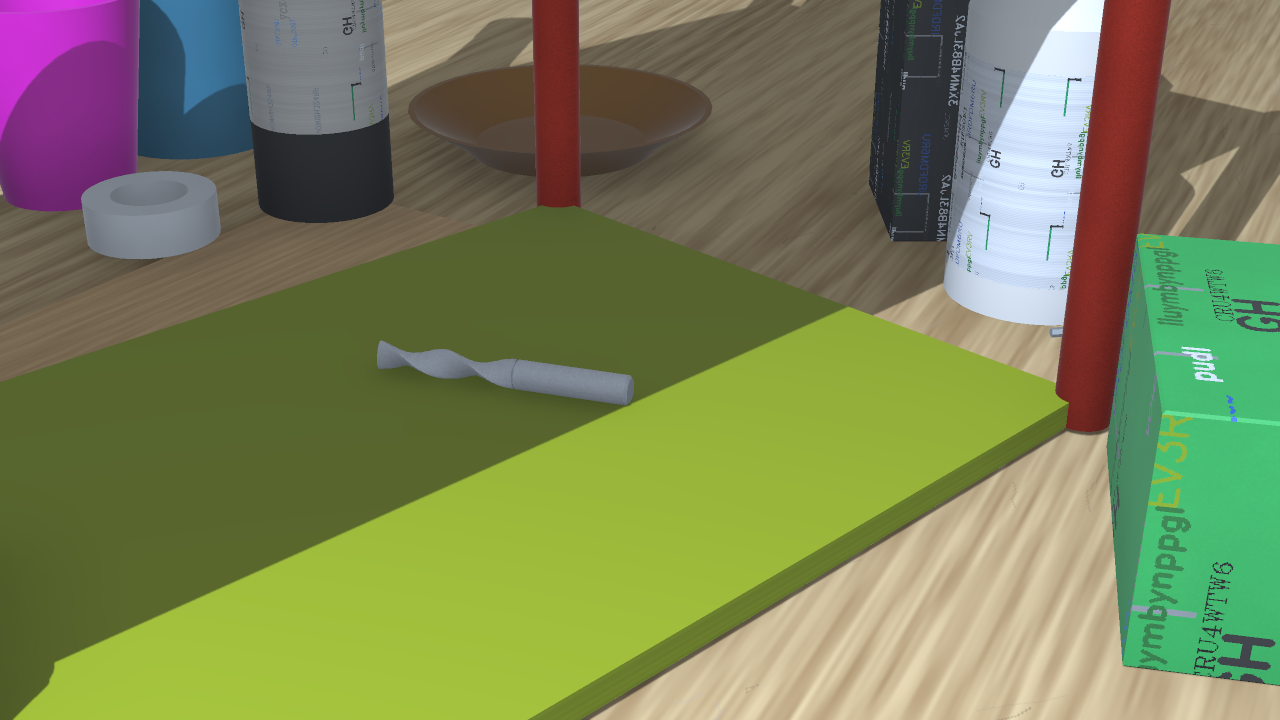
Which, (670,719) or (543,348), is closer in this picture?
(670,719)

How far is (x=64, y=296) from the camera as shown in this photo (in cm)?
65.7

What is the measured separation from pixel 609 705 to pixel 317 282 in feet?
0.893

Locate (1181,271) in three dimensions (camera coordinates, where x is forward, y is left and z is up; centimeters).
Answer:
(48.7, -15.8, 2.6)

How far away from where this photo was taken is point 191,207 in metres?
0.687

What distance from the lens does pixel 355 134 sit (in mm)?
713

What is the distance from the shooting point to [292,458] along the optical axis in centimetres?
51.5

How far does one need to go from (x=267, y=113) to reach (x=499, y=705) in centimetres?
37.8

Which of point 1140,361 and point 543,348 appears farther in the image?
point 543,348

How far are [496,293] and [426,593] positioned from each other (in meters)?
0.203

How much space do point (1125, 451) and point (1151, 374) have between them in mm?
53

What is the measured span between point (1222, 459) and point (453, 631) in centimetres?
19.8

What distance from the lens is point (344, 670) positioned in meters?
0.417

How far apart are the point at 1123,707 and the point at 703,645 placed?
109 mm

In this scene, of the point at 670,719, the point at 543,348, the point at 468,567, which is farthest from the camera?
the point at 543,348

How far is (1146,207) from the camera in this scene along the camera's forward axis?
75.3 centimetres

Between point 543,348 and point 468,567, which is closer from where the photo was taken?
point 468,567

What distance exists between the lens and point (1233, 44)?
1.009m

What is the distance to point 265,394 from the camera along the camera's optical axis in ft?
1.819

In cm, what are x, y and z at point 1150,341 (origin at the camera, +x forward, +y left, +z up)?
(44.9, -13.7, 0.5)

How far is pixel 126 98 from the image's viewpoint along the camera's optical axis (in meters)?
0.739

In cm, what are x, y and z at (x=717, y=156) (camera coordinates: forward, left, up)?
(81.5, -3.8, 9.9)

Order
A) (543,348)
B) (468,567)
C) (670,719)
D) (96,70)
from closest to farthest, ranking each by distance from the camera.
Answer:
(670,719)
(468,567)
(543,348)
(96,70)
